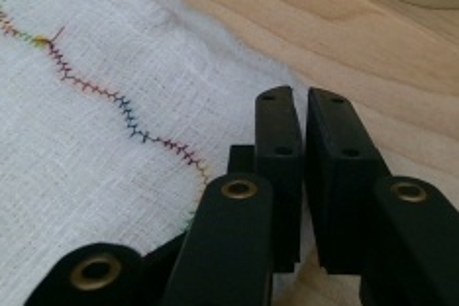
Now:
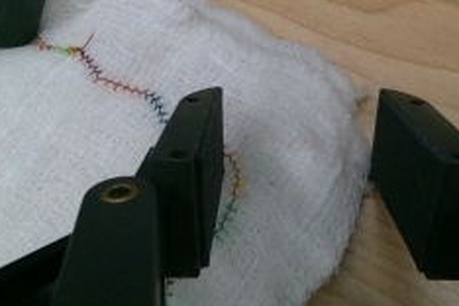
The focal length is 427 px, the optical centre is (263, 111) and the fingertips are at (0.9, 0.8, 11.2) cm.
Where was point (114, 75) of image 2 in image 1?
[84, 74]
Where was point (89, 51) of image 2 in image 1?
[58, 46]
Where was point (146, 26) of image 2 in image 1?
[119, 25]
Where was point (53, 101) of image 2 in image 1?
[17, 95]
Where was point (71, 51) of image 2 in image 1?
[39, 42]
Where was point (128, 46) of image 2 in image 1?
[100, 44]
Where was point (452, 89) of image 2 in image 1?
[398, 100]
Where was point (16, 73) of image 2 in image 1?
out of view
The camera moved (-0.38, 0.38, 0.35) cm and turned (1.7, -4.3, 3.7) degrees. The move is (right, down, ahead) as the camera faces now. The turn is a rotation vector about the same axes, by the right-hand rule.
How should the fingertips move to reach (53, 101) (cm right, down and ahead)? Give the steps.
Same point in image 1: (17, 95)
Lens distortion: too large to triangulate
Depth ≈ 11.4 cm
Right of the camera = (x − centre x) × depth / focal length = (53 − 263) × 11.4 / 427 = -5.6 cm
Down from the camera = (y − centre y) × depth / focal length = (101 − 111) × 11.4 / 427 = -0.3 cm
Offset = (right, down, depth) − fingertips = (-5.6, -0.3, 11.4) − (0.9, 0.8, 11.2) = (-6.5, -1.1, 0.2) cm
Between the fingers? no
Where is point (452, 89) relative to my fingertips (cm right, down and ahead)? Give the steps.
Same point in image 1: (398, 100)
Lens distortion: small
Without the rotation = (398, 100) rotated by (-1.7, 4.3, -3.7) degrees = (433, 103)
Parallax in x = 433 − 452 = -19 px
Pixels from centre = 433 − 263 = 170 px
Depth = (focal length × move right − pixels from centre × move ahead) / parallax = (427 × (-0.38) − 170 × 0.35) / (-19) = (-162.26 − 59.5) / (-19) = -221.76 / (-19) = 11.7 cm
Right of the camera = (x − centre x) × depth / focal length = (452 − 263) × 11.7 / 427 = 5.2 cm
Down from the camera = (y − centre y) × depth / focal length = (89 − 111) × 11.7 / 427 = -0.6 cm
Offset = (right, down, depth) − fingertips = (5.2, -0.6, 11.7) − (0.9, 0.8, 11.2) = (4.3, -1.4, 0.5) cm
Between the fingers? maybe
